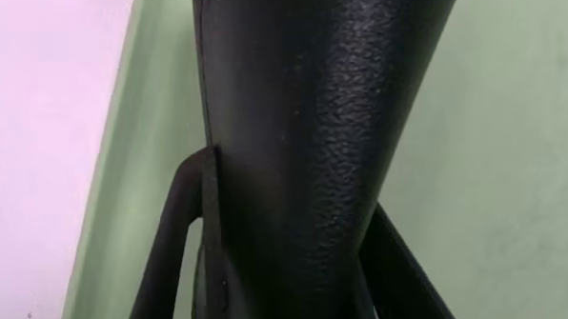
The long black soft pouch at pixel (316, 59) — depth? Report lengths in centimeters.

8.4 centimeters.

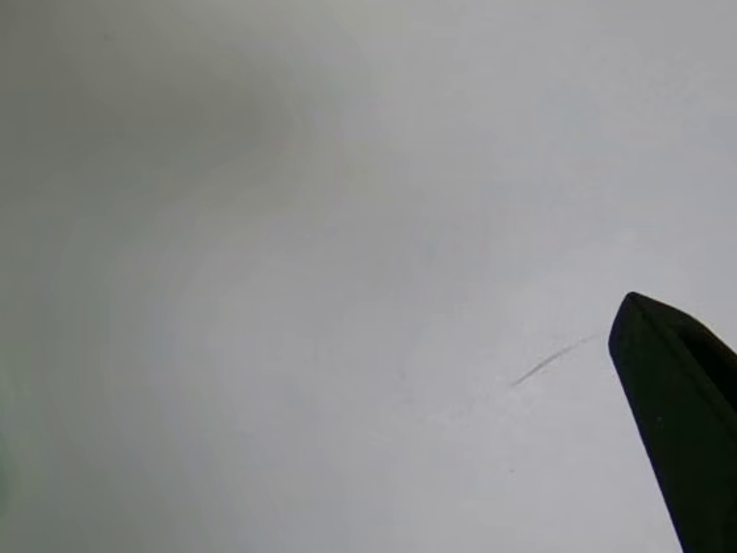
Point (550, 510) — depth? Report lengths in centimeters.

31.6 centimeters.

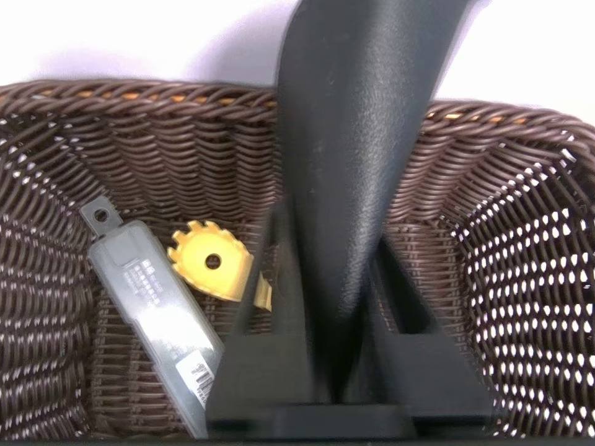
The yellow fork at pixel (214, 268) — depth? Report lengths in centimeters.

24.2 centimeters.

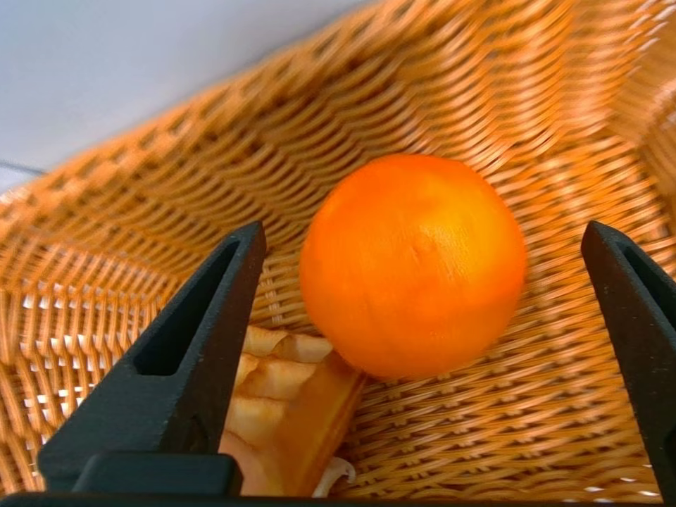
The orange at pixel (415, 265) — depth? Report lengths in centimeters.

13.3 centimeters.

